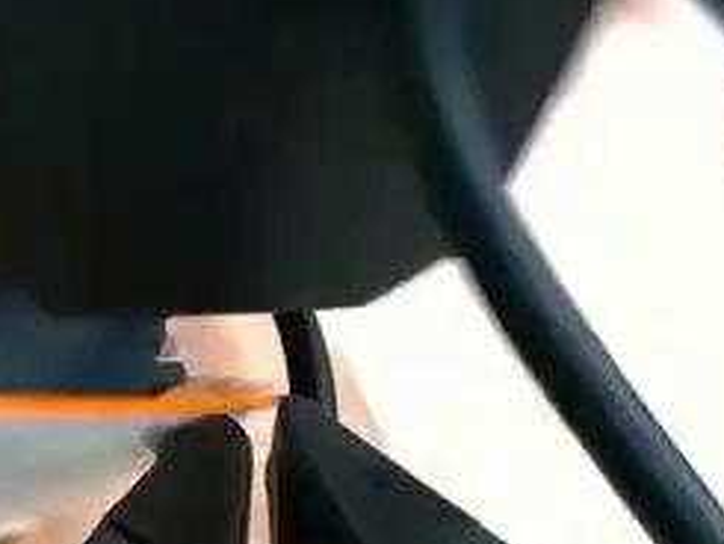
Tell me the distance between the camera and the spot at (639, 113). 0.459 metres
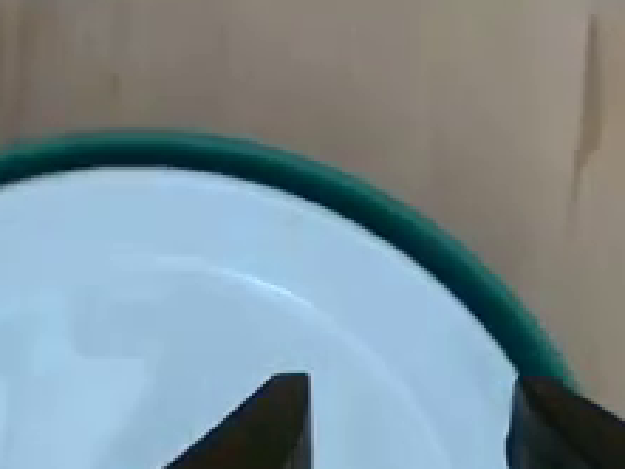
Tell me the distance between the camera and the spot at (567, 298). 0.271 metres
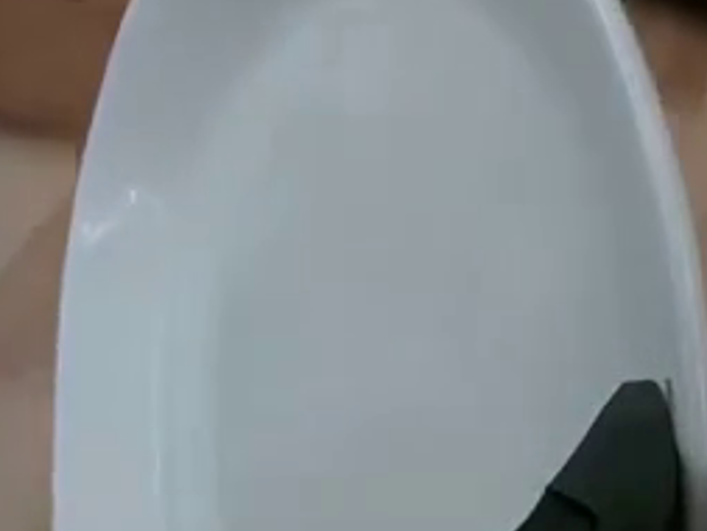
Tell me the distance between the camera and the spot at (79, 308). 0.207 metres
